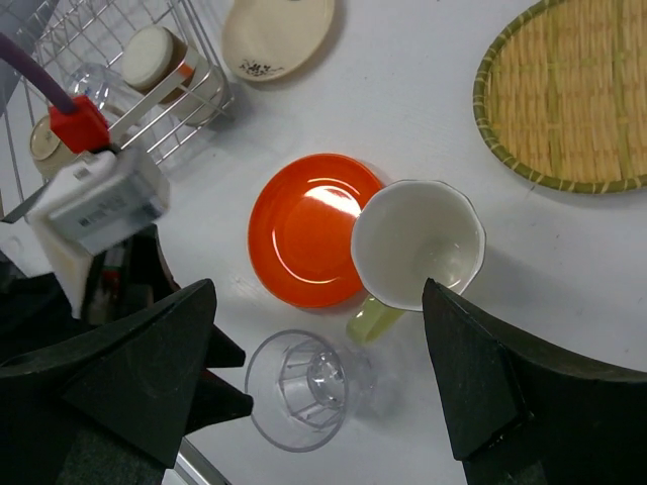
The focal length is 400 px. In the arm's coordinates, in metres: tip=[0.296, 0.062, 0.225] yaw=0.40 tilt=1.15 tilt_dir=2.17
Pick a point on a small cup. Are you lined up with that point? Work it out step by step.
Small cup: pixel (419, 231)
Where the gripper would land if lowered straight down: (391, 306)
Error right in the image ≈ 0.007 m
Error up in the image ≈ 0.060 m
Image right, in the arm's axes = (cos(yaw), sin(yaw)) = (cos(0.40), sin(0.40)) = (0.921, 0.389)
Image up, in the arm's axes = (-sin(yaw), cos(yaw)) = (-0.389, 0.921)
Move = error right × image right + error up × image up = 0.007 × (0.921, 0.389) + 0.060 × (-0.389, 0.921) = (-0.017, 0.058) m
Goal = tip + move = (0.296, 0.062) + (-0.017, 0.058) = (0.279, 0.120) m
Distance to move = √((-0.017)² + 0.058²) = 0.060 m
Lined up (within 0.02 m)? 0.060 ≥ 0.02, so no
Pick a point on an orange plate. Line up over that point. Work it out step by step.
Orange plate: pixel (306, 211)
Where the gripper would land if lowered straight down: (391, 306)
Error right in the image ≈ -0.114 m
Error up in the image ≈ 0.103 m
Image right, in the arm's axes = (cos(yaw), sin(yaw)) = (cos(0.40), sin(0.40)) = (0.921, 0.389)
Image up, in the arm's axes = (-sin(yaw), cos(yaw)) = (-0.389, 0.921)
Move = error right × image right + error up × image up = -0.114 × (0.921, 0.389) + 0.103 × (-0.389, 0.921) = (-0.145, 0.051) m
Goal = tip + move = (0.296, 0.062) + (-0.145, 0.051) = (0.151, 0.113) m
Distance to move = √((-0.145)² + 0.051²) = 0.154 m
Lined up before the move (within 0.02 m)? 0.154 ≥ 0.02, so no
